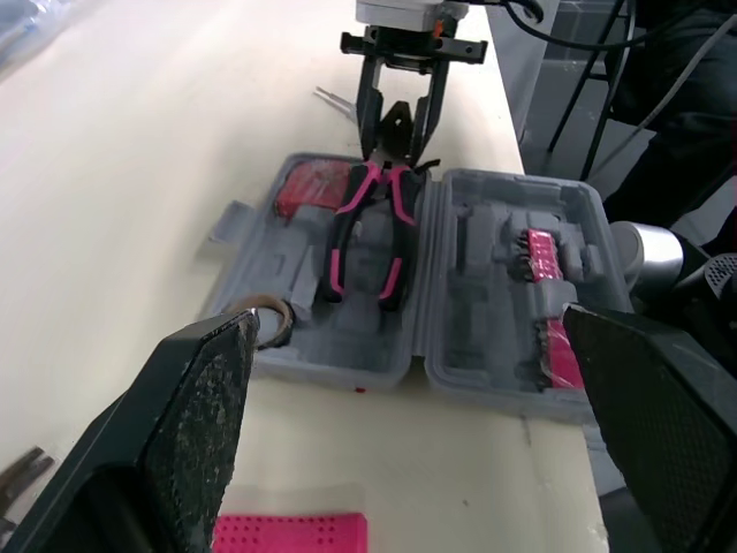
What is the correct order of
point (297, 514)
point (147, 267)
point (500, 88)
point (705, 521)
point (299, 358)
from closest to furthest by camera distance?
point (705, 521)
point (297, 514)
point (299, 358)
point (147, 267)
point (500, 88)

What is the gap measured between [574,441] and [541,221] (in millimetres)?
152

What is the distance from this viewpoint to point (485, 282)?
0.284 meters

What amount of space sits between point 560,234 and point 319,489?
224mm

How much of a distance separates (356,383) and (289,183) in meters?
0.167

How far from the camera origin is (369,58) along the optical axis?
1.028 feet

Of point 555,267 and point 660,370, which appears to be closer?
point 660,370

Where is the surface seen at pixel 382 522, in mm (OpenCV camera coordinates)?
(4, 108, 199)

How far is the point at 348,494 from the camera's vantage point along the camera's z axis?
0.677 feet

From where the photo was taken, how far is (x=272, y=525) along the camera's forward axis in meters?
0.191

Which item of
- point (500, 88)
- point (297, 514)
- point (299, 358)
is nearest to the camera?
point (297, 514)

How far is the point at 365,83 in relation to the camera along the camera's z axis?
0.318 m

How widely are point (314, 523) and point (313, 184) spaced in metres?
0.224

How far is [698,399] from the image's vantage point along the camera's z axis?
6.1 centimetres

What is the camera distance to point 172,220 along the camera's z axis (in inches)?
13.18

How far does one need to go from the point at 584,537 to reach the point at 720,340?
0.187 meters

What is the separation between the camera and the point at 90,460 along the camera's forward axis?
0.184ft

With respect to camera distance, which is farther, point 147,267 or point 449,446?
point 147,267

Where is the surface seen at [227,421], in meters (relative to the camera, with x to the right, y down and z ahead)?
(-0.026, 0.026, 0.081)

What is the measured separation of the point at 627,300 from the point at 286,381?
19.7 cm

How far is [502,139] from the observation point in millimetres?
416

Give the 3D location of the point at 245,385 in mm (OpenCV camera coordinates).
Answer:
(-26, 22, 94)

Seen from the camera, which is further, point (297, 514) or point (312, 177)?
point (312, 177)
